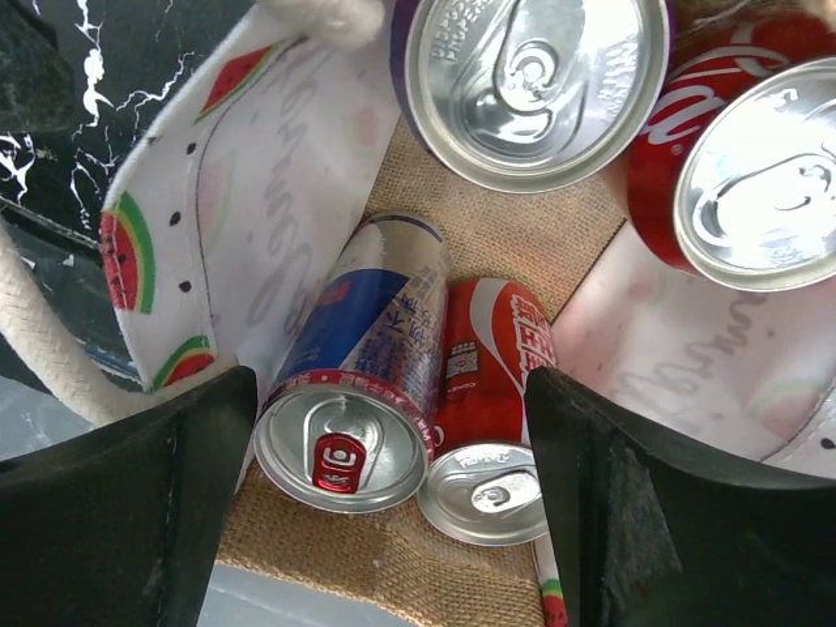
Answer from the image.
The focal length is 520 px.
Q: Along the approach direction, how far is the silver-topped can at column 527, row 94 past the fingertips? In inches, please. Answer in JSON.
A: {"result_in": 1.0}
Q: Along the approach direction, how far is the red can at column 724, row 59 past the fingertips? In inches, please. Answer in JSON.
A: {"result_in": 1.2}
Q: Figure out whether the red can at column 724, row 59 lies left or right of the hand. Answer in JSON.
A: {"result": "right"}
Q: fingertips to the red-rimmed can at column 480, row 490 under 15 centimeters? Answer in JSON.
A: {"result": true}
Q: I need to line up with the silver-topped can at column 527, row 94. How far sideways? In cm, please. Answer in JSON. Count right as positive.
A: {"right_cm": 3.2}
